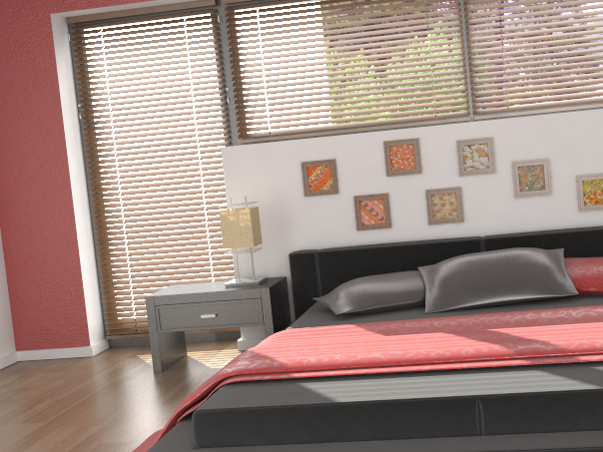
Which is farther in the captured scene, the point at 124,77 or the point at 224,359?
the point at 124,77

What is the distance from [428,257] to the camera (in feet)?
15.7

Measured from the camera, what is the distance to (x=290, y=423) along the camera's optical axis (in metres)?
2.82

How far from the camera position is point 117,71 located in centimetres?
563

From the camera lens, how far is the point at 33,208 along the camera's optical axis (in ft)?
18.3

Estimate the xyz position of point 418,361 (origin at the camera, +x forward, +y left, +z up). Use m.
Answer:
(3.07, -0.41, -0.47)

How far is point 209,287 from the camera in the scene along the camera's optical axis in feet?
16.3

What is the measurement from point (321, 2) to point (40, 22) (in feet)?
5.60

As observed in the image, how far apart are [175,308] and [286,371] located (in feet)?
5.94

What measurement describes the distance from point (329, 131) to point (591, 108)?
5.02 feet

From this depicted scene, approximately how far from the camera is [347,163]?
5027 mm

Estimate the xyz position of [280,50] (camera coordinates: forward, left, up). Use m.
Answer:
(5.33, 0.13, 1.06)

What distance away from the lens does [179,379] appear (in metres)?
4.70

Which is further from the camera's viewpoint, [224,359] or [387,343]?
[224,359]

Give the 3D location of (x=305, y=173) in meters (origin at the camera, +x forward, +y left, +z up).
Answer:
(5.08, -0.03, 0.30)

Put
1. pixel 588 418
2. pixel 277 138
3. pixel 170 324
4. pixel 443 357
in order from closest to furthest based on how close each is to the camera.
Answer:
pixel 588 418 < pixel 443 357 < pixel 170 324 < pixel 277 138

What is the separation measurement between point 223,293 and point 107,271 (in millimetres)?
1229

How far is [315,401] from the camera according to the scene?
112 inches

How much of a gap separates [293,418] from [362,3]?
3092 millimetres

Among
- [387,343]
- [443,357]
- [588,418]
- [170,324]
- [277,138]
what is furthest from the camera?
[277,138]

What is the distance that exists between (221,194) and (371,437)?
2959 millimetres

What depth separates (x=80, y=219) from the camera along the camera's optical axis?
220 inches

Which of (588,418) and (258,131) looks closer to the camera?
(588,418)
